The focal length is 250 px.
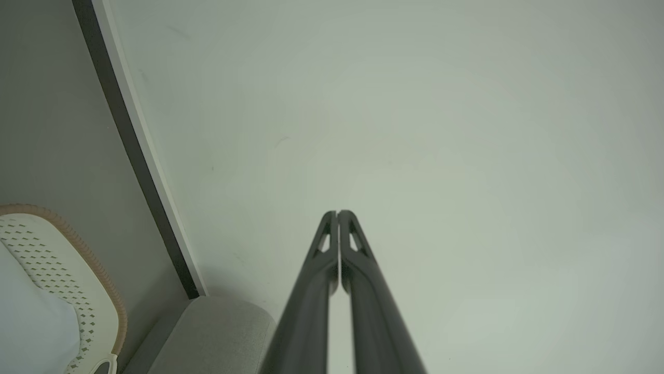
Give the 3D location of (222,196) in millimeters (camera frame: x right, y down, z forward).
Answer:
(-280, -3, 646)

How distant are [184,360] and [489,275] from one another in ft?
2.729

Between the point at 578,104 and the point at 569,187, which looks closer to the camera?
the point at 578,104

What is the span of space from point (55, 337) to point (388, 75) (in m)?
0.721

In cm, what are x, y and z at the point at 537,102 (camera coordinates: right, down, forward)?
(42.1, -19.6, 50.4)

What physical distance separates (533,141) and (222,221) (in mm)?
778

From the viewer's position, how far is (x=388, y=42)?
46.6 cm

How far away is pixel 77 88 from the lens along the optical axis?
1.509ft

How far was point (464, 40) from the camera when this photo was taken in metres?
0.459

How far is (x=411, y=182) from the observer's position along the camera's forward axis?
24.00 inches

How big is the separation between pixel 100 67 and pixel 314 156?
1.552ft

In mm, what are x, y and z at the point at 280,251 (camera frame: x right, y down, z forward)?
(-149, 155, 734)

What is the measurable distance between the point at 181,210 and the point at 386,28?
2.127ft

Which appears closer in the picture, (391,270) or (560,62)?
(560,62)

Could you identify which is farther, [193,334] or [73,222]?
[193,334]

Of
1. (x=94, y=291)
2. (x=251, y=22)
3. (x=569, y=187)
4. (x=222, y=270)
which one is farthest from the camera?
(x=222, y=270)

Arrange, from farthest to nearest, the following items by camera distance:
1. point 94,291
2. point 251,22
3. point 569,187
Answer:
1. point 569,187
2. point 251,22
3. point 94,291

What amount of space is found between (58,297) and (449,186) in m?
0.780

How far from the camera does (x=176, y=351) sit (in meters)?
0.560

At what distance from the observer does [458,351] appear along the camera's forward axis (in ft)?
3.120

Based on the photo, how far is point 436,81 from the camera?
49.7cm

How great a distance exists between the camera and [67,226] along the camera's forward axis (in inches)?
12.49

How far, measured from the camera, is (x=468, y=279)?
0.758 meters
